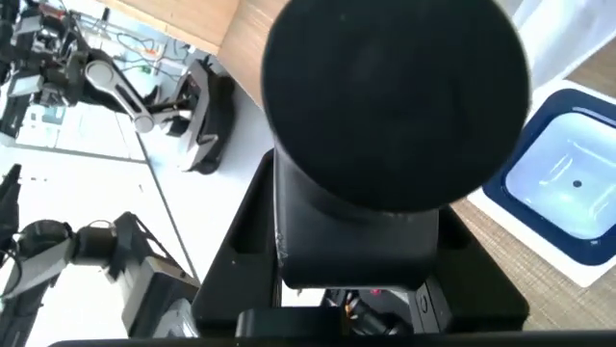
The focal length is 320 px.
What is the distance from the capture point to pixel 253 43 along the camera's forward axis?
607mm

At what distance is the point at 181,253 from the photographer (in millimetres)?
2129

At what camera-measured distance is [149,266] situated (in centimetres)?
56.3

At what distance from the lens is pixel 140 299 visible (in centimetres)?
55.0

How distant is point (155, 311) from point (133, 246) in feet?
0.49

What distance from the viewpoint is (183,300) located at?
53.7cm

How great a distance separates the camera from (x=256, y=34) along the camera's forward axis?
1.979ft

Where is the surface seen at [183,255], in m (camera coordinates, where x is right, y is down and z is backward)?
(-0.818, 0.580, -2.118)

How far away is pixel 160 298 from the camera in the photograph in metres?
0.55

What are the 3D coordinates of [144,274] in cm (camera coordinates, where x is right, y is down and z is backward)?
(-28.8, 18.8, -56.5)

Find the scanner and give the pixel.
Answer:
(568, 183)

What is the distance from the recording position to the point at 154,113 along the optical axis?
1.72 m
